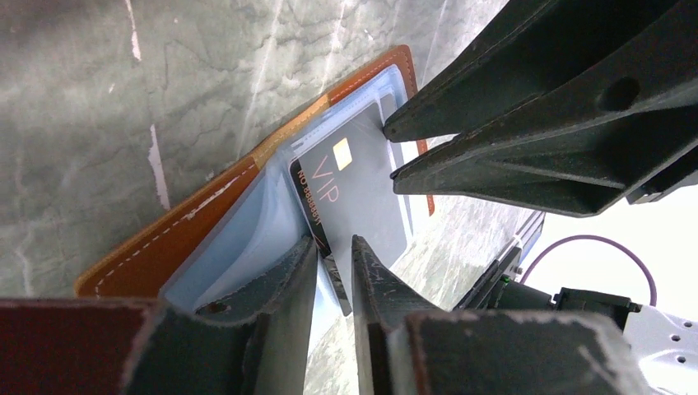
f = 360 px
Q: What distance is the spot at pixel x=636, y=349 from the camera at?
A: 32.3 centimetres.
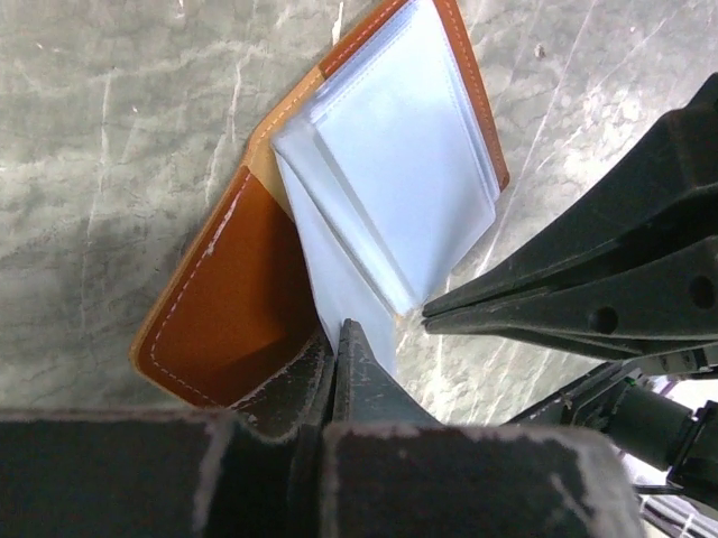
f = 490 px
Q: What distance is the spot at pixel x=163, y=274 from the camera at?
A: 13.7 centimetres.
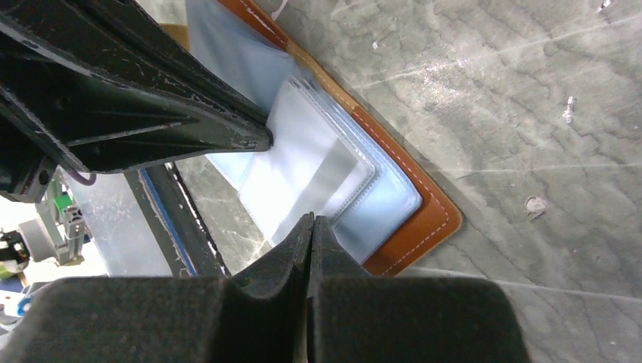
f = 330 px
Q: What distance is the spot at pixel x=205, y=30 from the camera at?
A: 15.9 centimetres.
